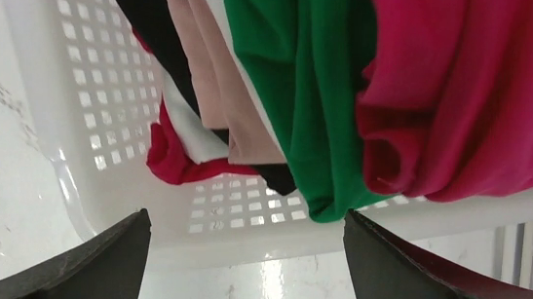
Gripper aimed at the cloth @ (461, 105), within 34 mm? no
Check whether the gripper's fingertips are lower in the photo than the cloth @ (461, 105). yes
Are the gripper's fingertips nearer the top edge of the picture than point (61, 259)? yes
